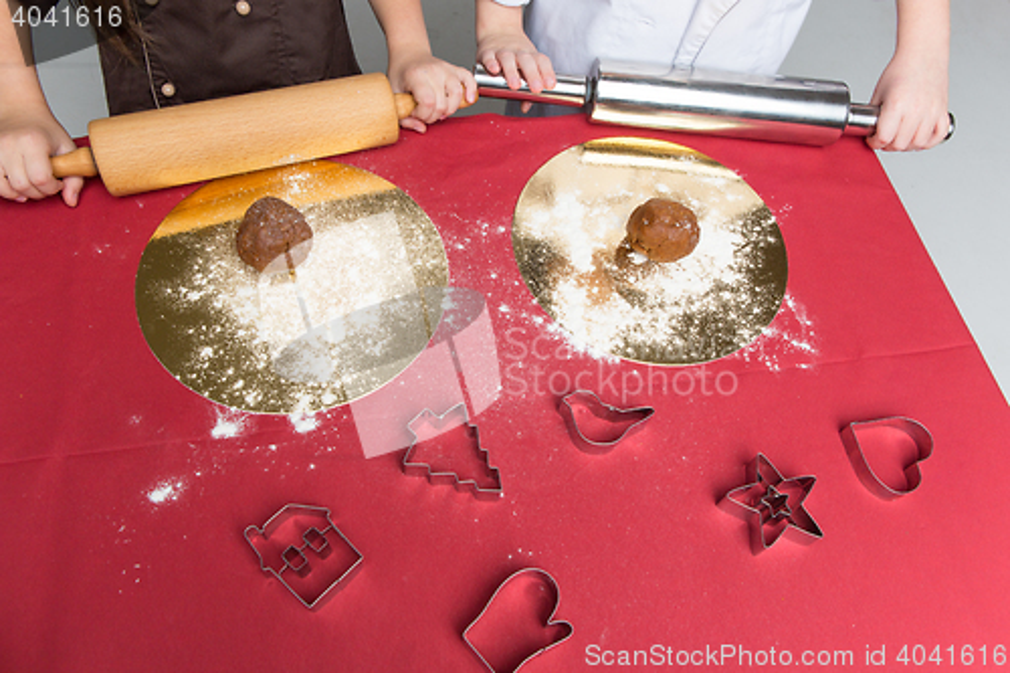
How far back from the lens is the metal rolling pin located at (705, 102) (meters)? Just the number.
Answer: 0.652
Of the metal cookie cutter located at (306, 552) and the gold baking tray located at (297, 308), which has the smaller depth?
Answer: metal cookie cutter
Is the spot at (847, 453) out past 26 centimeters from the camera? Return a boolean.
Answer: True
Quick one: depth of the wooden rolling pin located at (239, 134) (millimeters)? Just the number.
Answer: 600
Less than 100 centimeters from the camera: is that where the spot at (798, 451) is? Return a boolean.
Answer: True
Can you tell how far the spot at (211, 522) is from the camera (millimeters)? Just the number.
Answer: 481
